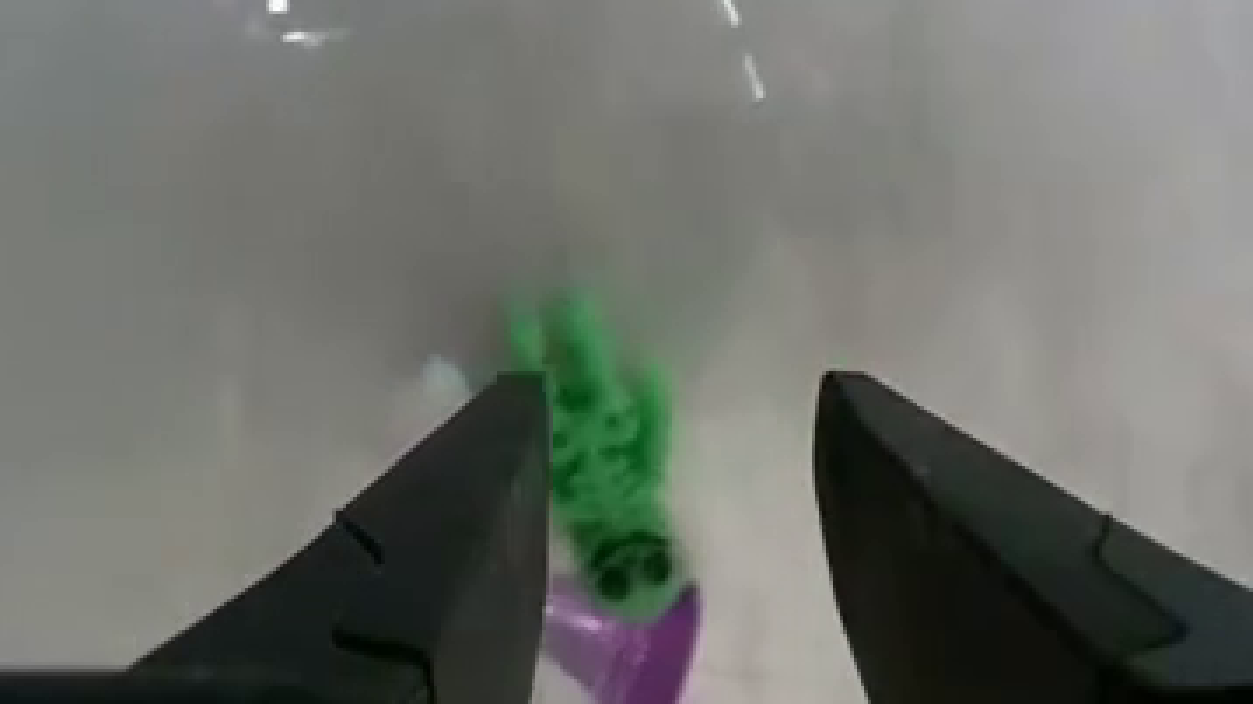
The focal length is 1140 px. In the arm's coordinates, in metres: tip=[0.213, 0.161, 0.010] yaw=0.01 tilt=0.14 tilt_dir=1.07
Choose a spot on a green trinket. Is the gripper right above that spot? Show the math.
Green trinket: pixel (607, 446)
Where the gripper would land: (686, 373)
Offset right in the picture ≈ -0.010 m
Offset up in the picture ≈ -0.005 m
Picture right, in the arm's axes = (cos(yaw), sin(yaw)) = (cos(0.01), sin(0.01)) = (1.000, 0.010)
Picture up, in the arm's axes = (-sin(yaw), cos(yaw)) = (-0.010, 1.000)
Move = offset right × picture right + offset up × picture up = -0.010 × (1.000, 0.010) + (-0.005) × (-0.010, 1.000) = (-0.010, -0.005) m
New position = tip + move = (0.213, 0.161) + (-0.010, -0.005) = (0.203, 0.156) m
Length of the move = √((-0.010)² + (-0.005)²) = 0.011 m
Lined up (within 0.02 m)? 0.011 < 0.02, so yes
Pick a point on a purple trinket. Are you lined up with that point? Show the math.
Purple trinket: pixel (635, 667)
Where the gripper would land: (686, 373)
Offset right in the picture ≈ -0.006 m
Offset up in the picture ≈ -0.034 m
Picture right, in the arm's axes = (cos(yaw), sin(yaw)) = (cos(0.01), sin(0.01)) = (1.000, 0.010)
Picture up, in the arm's axes = (-sin(yaw), cos(yaw)) = (-0.010, 1.000)
Move = offset right × picture right + offset up × picture up = -0.006 × (1.000, 0.010) + (-0.034) × (-0.010, 1.000) = (-0.006, -0.034) m
New position = tip + move = (0.213, 0.161) + (-0.006, -0.034) = (0.207, 0.127) m
Length of the move = √((-0.006)² + (-0.034)²) = 0.035 m
Lined up (within 0.02 m)? 0.035 ≥ 0.02, so no
